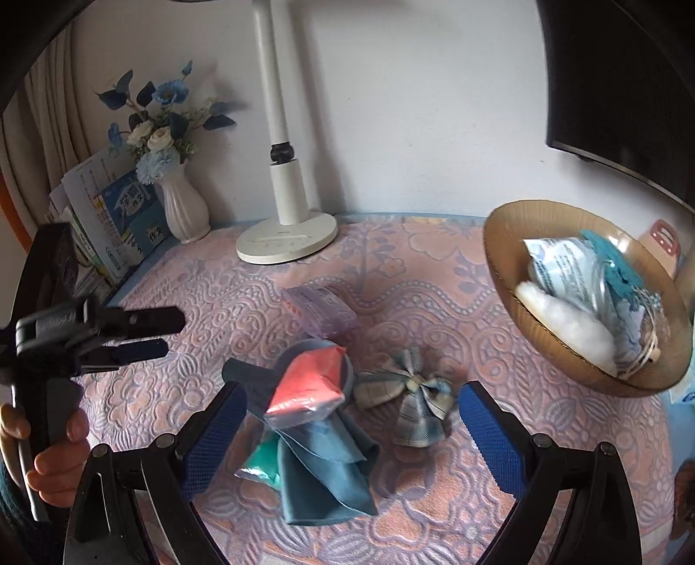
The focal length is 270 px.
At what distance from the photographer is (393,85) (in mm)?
282

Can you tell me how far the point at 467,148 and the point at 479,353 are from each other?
0.31 meters

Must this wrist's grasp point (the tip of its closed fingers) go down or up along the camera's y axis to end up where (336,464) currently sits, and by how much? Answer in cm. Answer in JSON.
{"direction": "down", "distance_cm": 5.2}

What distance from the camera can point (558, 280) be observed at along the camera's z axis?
180 millimetres

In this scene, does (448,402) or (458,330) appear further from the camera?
(458,330)

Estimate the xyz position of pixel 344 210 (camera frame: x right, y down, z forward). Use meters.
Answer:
(-0.011, -0.173, 0.454)

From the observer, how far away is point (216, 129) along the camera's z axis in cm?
36.8

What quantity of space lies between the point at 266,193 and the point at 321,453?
46.2 centimetres

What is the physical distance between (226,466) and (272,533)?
65 mm

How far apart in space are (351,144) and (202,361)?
36.8cm

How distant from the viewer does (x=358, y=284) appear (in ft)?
0.96

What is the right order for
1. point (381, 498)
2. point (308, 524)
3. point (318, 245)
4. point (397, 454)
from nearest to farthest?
point (308, 524) → point (381, 498) → point (397, 454) → point (318, 245)

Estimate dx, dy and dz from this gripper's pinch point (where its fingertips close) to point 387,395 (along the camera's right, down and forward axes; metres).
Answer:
(0.026, 0.027, 0.058)

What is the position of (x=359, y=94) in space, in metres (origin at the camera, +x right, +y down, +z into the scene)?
(0.013, -0.314, 0.302)

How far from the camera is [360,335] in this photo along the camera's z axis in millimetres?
243

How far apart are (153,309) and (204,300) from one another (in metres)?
0.19

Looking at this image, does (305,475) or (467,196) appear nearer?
(305,475)

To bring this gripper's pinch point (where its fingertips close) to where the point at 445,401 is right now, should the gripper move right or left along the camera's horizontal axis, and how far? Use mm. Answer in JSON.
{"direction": "right", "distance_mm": 66}

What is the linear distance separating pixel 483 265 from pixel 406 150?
0.21 metres

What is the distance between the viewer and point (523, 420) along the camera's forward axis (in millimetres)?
159

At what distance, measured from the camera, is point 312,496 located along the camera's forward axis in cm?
12.2

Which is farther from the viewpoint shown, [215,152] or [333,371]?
[215,152]

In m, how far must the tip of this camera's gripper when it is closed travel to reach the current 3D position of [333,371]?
0.05

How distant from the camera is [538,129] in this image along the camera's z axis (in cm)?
26.0

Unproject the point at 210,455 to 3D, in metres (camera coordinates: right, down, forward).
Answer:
(-0.046, 0.048, 0.070)

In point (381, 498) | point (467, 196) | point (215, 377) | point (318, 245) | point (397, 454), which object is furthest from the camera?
point (467, 196)

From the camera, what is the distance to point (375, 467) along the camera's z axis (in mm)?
159
